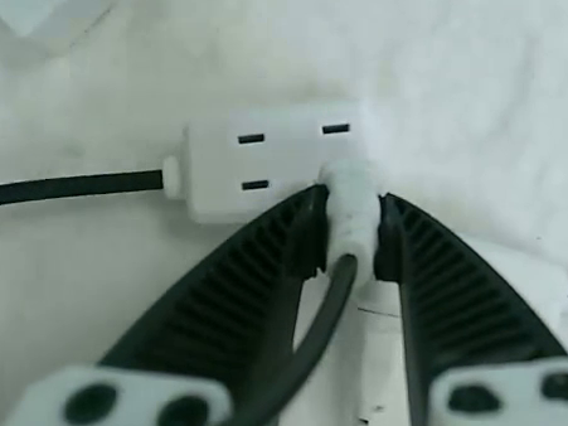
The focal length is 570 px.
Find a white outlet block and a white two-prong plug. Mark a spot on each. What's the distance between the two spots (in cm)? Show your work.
White outlet block: at (268, 166), depth ≈ 15.7 cm
White two-prong plug: at (352, 195), depth ≈ 13.1 cm
Difference across the image ≈ 2.4 cm
Depth difference = 15.7 - 13.1 = 2.6 cm
Straight-line distance = sqrt(difference across the image^2 + depth difference^2) = sqrt(2.4^2 + 2.6^2) = 3.5 cm
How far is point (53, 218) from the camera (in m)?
0.17
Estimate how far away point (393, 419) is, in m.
0.15
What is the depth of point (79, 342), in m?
0.16
